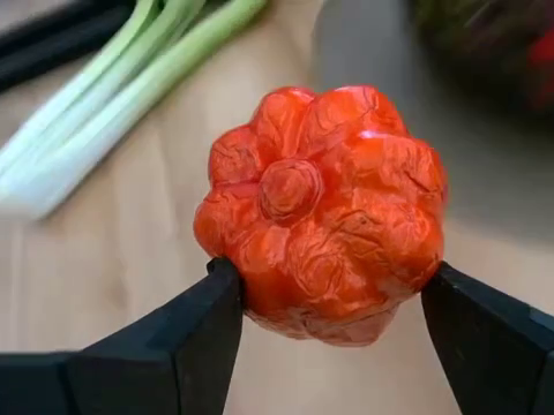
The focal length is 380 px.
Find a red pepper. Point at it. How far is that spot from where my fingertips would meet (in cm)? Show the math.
Where the fingertips would meet: at (337, 274), depth ≈ 10.9 cm
Red pepper: at (321, 209), depth ≈ 9.9 cm
Ahead = object depth - fingertip depth = 9.9 - 10.9 = -1.0 cm
Right of the fingertips ≈ -0.5 cm
Down from the fingertips ≈ -1.9 cm
Total distance = √(ahead² + right² + down²) = √((-1.0)² + (-0.5)² + (-1.9)²) = 2.2 cm
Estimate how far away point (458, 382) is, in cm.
8.5
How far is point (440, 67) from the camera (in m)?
0.28
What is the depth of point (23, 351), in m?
0.26
